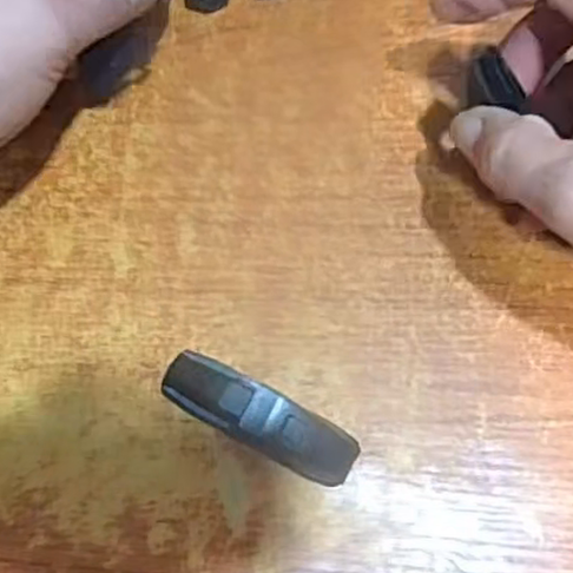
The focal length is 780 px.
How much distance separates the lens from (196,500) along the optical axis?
28.1 centimetres

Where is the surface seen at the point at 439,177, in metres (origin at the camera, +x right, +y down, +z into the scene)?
(0.058, -0.041, 0.318)

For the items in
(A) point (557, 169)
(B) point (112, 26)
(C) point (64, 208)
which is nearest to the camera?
(A) point (557, 169)

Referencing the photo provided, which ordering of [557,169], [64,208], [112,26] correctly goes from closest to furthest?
[557,169]
[112,26]
[64,208]

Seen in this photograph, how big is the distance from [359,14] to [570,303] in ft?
0.47

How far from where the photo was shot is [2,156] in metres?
0.32

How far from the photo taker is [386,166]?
0.32 m

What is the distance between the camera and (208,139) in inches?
12.68

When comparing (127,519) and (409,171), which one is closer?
(127,519)

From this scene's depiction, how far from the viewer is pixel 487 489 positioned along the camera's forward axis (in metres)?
0.29

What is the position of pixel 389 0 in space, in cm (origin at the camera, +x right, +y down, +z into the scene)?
(4.0, -11.5, 33.8)

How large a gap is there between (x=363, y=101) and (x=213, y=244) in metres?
0.08

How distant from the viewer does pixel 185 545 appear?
27.7cm

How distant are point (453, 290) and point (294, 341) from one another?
0.06 meters

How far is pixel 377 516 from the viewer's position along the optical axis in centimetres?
28.3

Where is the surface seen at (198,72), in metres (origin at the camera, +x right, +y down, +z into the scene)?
(-0.037, -0.087, 0.329)

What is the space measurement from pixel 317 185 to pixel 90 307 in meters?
0.10

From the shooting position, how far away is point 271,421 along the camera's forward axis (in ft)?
0.88

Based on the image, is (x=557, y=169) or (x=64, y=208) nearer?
(x=557, y=169)

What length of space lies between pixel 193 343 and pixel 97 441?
5.3 centimetres

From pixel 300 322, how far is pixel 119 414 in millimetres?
78

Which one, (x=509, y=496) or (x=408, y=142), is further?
(x=408, y=142)

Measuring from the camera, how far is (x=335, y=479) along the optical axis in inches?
10.87
